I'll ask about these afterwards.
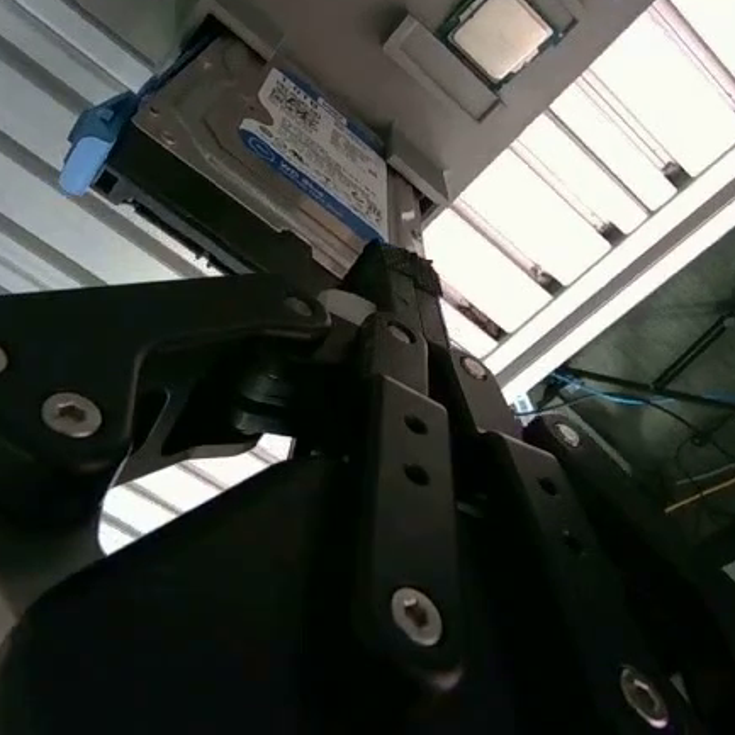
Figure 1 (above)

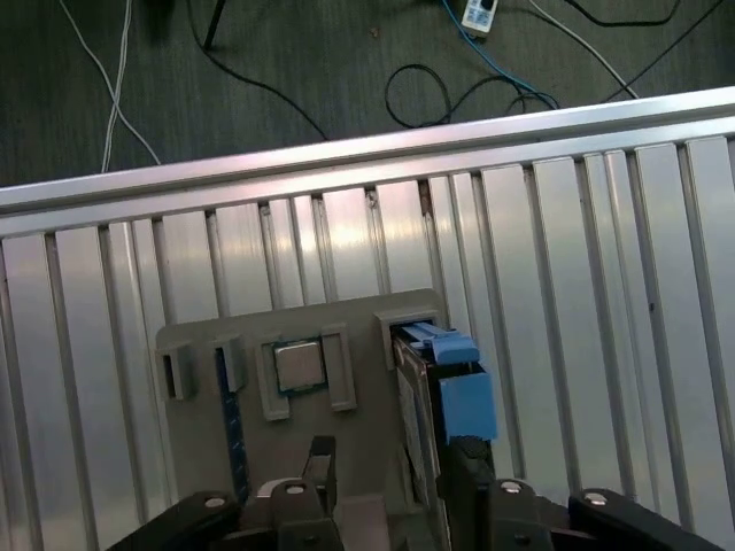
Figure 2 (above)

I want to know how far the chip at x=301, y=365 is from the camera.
318 mm
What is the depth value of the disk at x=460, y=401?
178 mm
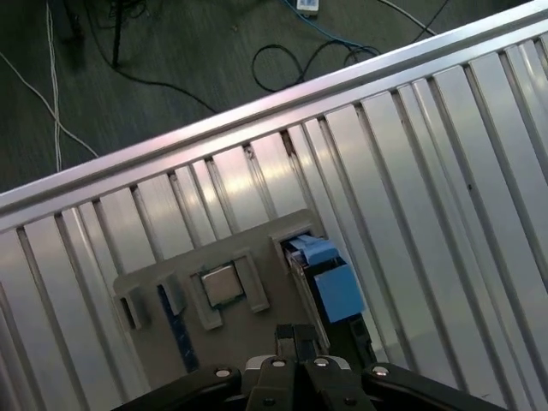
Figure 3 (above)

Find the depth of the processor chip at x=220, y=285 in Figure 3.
318 mm
